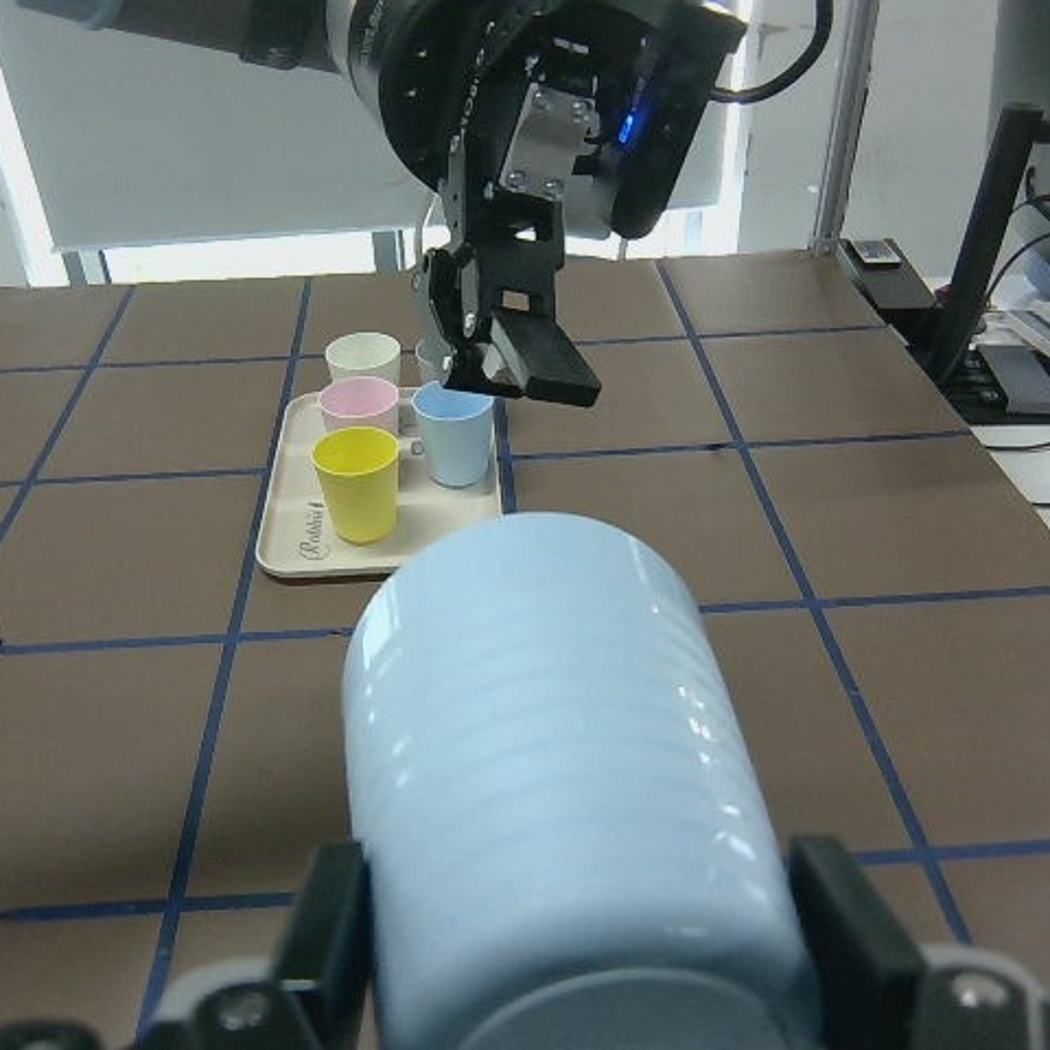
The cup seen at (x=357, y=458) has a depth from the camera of 92.2 cm.
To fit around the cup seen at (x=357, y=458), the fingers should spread 6.4 cm.
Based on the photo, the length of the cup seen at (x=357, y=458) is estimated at 10.5 cm.
